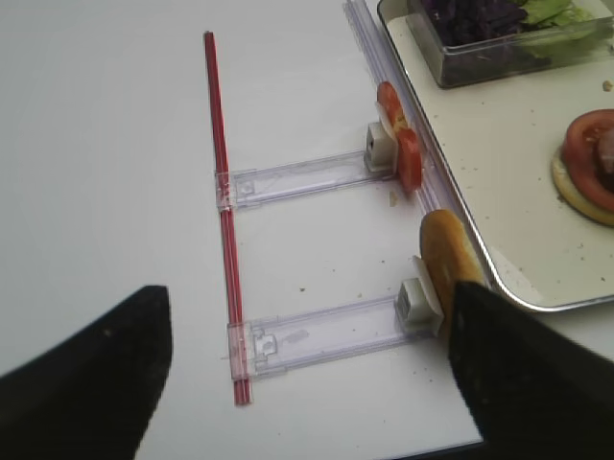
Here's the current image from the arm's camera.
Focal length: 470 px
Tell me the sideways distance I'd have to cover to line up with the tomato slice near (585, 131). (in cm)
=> Approximately 22.1 centimetres to the right.
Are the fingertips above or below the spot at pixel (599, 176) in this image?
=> The fingertips appear below the spot at pixel (599, 176) in the image.
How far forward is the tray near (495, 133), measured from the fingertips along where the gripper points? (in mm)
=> 308 millimetres more.
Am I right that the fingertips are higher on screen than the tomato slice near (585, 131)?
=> No.
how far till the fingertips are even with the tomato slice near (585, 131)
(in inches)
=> About 10.5 inches along the axis.
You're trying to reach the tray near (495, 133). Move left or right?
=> Right.
